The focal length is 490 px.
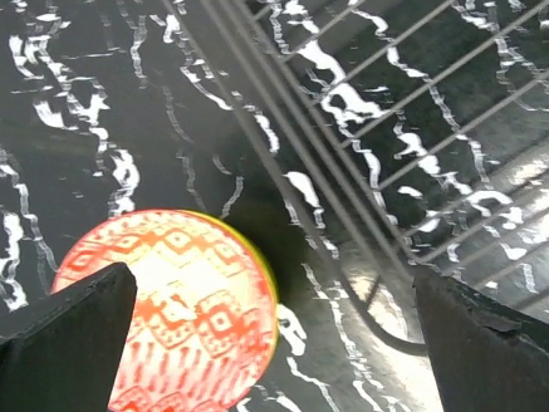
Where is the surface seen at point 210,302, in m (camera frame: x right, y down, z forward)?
(-0.039, 0.059, 0.300)

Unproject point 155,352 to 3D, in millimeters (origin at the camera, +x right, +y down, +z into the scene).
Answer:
(-72, 88, 296)

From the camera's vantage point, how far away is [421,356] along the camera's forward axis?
0.943 ft

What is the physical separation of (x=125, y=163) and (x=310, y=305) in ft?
0.521

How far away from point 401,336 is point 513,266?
75 millimetres

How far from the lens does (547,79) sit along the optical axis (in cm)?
26.2

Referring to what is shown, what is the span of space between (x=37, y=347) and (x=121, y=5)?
0.991 feet

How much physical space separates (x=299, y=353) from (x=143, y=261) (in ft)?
0.369

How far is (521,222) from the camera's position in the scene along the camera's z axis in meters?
0.269

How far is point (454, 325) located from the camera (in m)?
0.118

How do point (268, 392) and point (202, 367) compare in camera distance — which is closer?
point (202, 367)

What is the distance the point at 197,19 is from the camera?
319 millimetres

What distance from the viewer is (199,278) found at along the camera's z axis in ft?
0.979

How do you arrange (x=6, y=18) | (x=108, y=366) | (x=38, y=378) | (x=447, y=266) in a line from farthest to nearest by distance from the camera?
(x=6, y=18) → (x=447, y=266) → (x=108, y=366) → (x=38, y=378)

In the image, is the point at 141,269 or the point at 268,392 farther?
the point at 268,392

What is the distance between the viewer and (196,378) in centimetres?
28.4

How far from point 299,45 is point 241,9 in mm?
46

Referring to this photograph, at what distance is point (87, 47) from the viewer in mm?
343

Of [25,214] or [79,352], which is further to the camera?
[25,214]

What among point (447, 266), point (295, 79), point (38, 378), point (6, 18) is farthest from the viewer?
point (6, 18)

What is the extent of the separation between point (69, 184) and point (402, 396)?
266mm

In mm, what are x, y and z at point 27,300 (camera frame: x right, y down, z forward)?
(-186, 71, 368)

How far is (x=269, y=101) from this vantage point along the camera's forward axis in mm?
307
